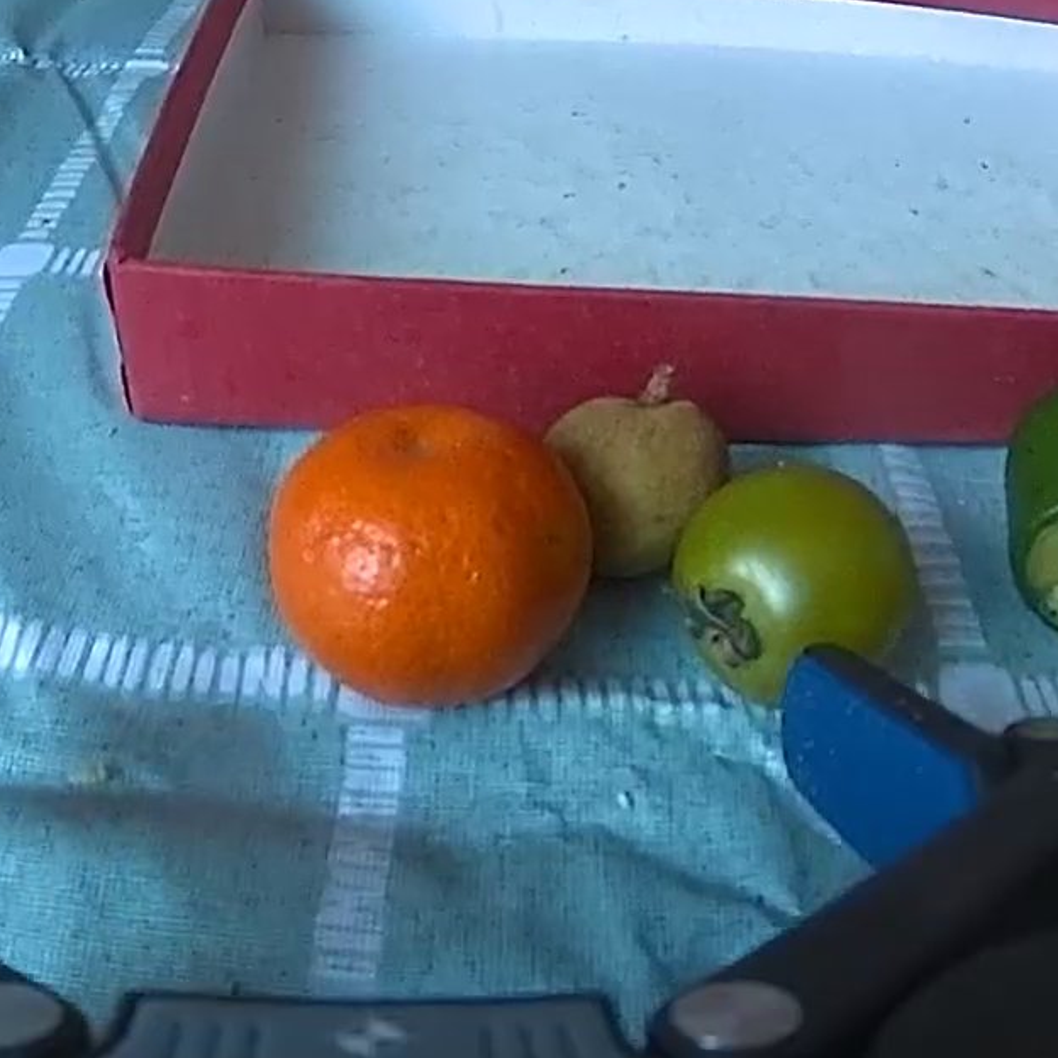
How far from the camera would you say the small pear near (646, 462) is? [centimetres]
The camera sees the small pear near (646, 462) at a depth of 18 cm.
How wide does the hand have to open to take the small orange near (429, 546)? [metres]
Side to side, the width of the small orange near (429, 546) is about 0.04 m.
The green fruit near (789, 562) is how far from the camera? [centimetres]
The distance between the lens and the green fruit near (789, 562) is 16 cm.
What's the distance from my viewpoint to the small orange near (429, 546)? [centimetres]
The distance from the camera to the small orange near (429, 546) is 16 cm.
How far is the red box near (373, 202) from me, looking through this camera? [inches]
In camera coordinates, the red box near (373, 202) has a depth of 11 in.
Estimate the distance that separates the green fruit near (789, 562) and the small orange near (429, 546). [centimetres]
The green fruit near (789, 562) and the small orange near (429, 546) sit about 5 cm from each other.
